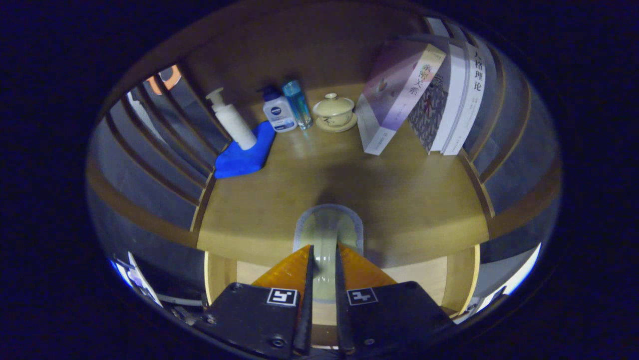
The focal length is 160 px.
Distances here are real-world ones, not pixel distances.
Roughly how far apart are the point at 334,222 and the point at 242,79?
36.9 centimetres

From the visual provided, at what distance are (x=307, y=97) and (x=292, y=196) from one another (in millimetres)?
246

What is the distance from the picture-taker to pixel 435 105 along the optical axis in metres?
0.168

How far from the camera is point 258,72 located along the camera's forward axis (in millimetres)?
237

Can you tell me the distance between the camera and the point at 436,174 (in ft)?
0.695

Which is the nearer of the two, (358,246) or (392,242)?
(358,246)

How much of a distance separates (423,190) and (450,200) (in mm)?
49

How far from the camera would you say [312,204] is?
0.232 meters

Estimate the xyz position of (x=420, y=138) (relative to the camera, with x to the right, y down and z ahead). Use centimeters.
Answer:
(18.4, -9.6, 25.6)

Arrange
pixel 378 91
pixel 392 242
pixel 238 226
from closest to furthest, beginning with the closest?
pixel 392 242, pixel 378 91, pixel 238 226

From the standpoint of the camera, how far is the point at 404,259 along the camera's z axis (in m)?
0.158

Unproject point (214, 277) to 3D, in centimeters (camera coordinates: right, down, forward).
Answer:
(-23.0, 22.9, 21.3)

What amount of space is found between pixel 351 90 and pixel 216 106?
28.7 centimetres

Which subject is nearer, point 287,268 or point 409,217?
point 287,268

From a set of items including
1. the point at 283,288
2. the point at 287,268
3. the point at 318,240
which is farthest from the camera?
the point at 318,240

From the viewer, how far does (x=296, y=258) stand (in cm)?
11.2

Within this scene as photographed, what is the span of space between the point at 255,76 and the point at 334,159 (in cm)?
27.0

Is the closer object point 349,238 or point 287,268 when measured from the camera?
point 287,268

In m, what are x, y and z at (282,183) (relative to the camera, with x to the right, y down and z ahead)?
(-0.071, 0.003, 0.267)

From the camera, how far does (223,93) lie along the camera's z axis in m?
0.269

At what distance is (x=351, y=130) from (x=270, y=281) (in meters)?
0.314

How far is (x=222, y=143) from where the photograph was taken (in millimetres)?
362

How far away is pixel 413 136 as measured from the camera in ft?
0.877
